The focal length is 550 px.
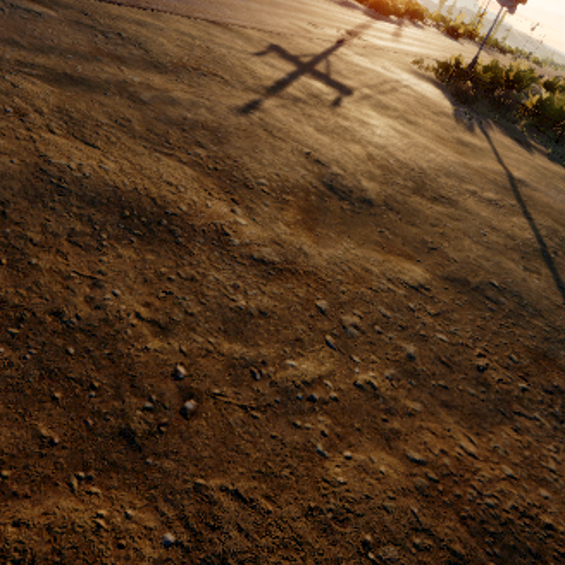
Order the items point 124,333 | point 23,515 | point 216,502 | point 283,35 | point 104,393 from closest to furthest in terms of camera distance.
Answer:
point 23,515, point 216,502, point 104,393, point 124,333, point 283,35

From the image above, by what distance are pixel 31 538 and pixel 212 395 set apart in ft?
4.34

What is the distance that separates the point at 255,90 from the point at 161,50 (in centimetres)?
177

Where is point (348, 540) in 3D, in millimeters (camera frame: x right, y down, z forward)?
(387, 1396, 3418)

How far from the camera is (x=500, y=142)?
1502 cm

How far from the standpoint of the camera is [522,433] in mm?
4844

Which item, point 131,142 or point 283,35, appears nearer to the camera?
point 131,142

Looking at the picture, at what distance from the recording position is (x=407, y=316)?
18.5 ft

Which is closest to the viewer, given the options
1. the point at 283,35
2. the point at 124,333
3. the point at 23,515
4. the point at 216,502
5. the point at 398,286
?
the point at 23,515

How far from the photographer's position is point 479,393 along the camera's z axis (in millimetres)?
5090

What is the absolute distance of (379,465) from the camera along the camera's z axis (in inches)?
155

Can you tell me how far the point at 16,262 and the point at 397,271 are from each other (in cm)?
390

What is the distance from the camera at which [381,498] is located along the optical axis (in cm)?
373

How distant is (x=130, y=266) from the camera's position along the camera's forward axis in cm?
446

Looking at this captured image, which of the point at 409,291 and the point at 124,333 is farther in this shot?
the point at 409,291

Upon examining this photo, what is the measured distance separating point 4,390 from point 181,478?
1.08 m

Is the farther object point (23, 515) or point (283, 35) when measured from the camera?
point (283, 35)

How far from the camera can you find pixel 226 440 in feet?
11.9

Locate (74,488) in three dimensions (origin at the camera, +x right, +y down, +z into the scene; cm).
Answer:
(-101, 97, 302)

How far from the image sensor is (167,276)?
4.57 meters

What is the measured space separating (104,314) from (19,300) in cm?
53

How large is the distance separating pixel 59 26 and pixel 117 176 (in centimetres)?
448

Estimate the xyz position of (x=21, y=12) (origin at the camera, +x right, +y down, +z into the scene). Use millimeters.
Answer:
(-3930, -4074, 7883)
